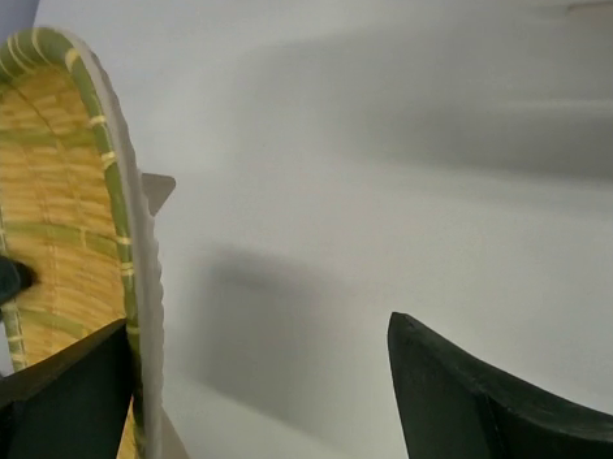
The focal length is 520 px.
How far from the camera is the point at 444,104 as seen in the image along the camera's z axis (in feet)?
0.907

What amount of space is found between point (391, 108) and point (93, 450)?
243mm

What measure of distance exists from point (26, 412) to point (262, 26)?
0.356 m

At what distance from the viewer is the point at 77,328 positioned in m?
0.225

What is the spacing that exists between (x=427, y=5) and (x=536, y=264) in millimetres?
159

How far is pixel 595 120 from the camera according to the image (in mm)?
228

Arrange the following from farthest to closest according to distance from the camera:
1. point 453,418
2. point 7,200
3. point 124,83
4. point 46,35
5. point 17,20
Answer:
point 17,20, point 124,83, point 7,200, point 46,35, point 453,418

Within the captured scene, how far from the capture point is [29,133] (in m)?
0.206

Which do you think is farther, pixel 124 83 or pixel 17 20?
pixel 17 20

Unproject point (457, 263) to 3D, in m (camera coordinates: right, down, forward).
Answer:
(0.073, 0.017, 0.254)

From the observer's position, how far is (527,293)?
0.230 m

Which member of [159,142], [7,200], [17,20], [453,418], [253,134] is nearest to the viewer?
[453,418]

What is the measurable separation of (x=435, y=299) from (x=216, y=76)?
0.257 metres

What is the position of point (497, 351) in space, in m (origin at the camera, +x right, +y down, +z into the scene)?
(0.086, 0.055, 0.233)

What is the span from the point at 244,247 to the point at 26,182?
0.157 metres

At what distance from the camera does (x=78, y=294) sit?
22.0cm

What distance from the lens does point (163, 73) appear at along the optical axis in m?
0.464

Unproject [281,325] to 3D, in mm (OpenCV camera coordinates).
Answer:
(-16, 60, 316)

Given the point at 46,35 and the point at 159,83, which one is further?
the point at 159,83

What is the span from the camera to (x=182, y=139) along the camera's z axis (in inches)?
16.65

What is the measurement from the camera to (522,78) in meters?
0.253

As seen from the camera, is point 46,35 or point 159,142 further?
point 159,142

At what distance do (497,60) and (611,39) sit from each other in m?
0.048
